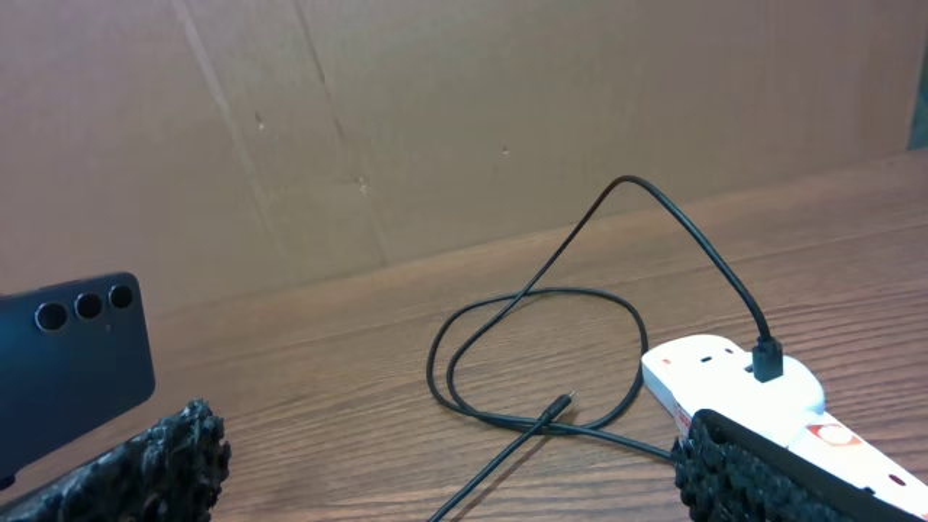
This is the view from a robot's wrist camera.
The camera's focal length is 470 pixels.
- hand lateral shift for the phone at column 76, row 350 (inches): 7.4 left
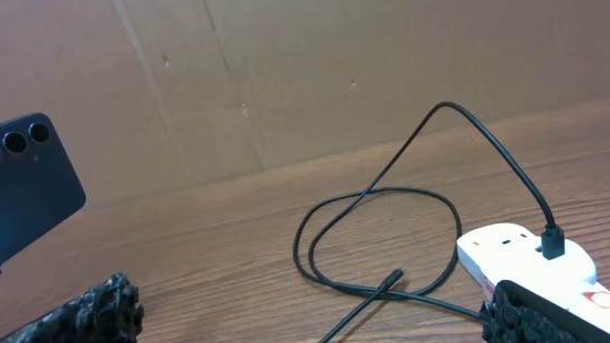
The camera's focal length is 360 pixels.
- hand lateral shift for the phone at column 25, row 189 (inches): 7.5 left
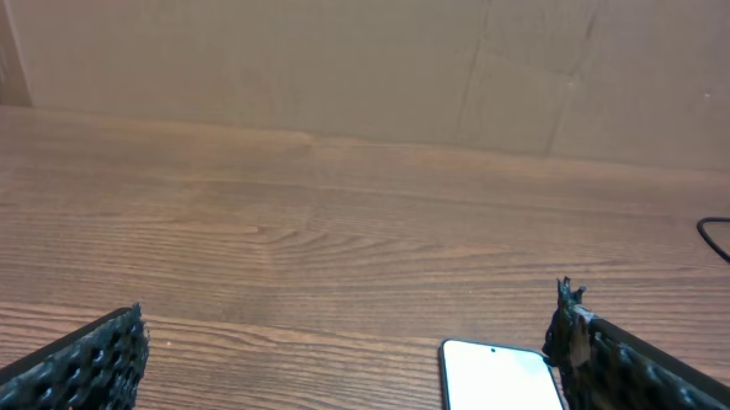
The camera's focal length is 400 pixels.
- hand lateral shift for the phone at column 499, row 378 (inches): 4.4 right
